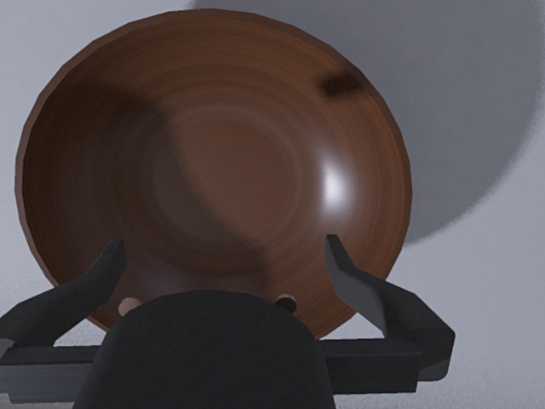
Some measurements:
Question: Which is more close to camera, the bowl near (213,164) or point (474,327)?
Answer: bowl near (213,164)

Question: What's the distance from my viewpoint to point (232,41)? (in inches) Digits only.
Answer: 6.6

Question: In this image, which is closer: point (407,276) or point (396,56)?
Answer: point (396,56)

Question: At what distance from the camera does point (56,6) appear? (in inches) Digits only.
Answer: 7.2

